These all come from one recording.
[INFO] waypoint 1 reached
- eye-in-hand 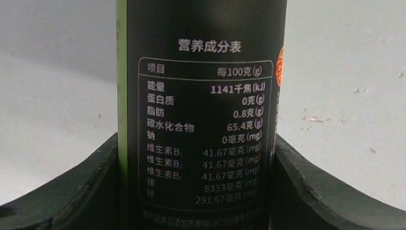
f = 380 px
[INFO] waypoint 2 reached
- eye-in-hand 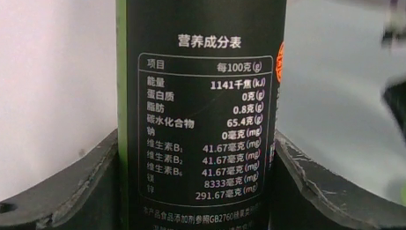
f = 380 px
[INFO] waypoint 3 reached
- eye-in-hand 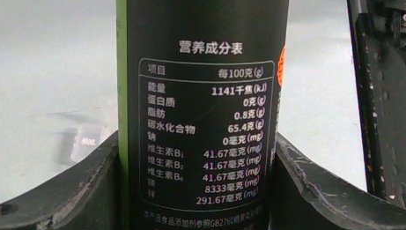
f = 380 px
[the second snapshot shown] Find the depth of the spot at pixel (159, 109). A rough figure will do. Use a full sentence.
Relative to the camera, the spot at pixel (159, 109) sits at a depth of 95mm.
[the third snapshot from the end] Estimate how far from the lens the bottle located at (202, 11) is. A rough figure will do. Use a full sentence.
The picture puts the bottle located at (202, 11) at a depth of 87mm.
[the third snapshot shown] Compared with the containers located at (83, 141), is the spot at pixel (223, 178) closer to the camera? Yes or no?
yes
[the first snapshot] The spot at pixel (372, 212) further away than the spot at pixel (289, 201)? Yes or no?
no
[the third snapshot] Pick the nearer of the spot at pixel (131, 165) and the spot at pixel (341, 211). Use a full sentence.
Looking at the spot at pixel (131, 165) and the spot at pixel (341, 211), what sits nearer the lens is the spot at pixel (341, 211).
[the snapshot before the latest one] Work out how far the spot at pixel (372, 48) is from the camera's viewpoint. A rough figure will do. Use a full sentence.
The z-distance from the camera to the spot at pixel (372, 48) is 674mm.
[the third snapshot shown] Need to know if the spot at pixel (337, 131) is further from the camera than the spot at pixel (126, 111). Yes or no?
yes
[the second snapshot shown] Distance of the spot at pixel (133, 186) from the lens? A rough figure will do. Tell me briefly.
The depth of the spot at pixel (133, 186) is 107mm.
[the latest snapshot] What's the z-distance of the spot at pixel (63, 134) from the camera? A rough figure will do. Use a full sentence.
From where the picture was taken, the spot at pixel (63, 134) is about 409mm away.
